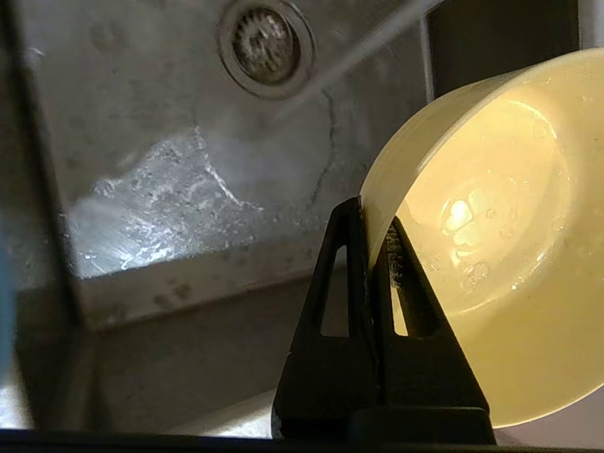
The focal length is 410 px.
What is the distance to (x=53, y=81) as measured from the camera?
0.379 metres

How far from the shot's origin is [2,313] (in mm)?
177

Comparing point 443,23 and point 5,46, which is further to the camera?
point 443,23

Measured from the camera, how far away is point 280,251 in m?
0.485

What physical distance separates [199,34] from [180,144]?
0.117 metres

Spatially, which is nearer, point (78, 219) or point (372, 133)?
point (78, 219)

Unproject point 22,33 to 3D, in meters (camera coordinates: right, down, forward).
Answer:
(-0.243, -0.168, 0.365)

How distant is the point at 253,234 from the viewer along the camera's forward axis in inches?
18.49

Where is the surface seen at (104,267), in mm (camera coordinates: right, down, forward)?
(-191, 40, 403)

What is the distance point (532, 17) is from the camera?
0.424 meters

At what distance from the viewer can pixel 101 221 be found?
1.314 feet

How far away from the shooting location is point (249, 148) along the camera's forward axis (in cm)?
46.3

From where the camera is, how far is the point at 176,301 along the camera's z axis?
433mm

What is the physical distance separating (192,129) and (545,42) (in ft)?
1.261

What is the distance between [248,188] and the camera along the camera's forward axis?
464 mm

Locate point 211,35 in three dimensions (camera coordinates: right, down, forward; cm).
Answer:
(-9.5, -20.2, 43.7)

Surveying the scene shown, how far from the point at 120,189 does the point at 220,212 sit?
0.333 feet

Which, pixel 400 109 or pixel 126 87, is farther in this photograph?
pixel 400 109

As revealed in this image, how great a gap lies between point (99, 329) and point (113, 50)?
10.56 inches

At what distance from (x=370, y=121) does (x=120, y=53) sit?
0.295 meters

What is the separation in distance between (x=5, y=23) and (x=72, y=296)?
0.242 metres
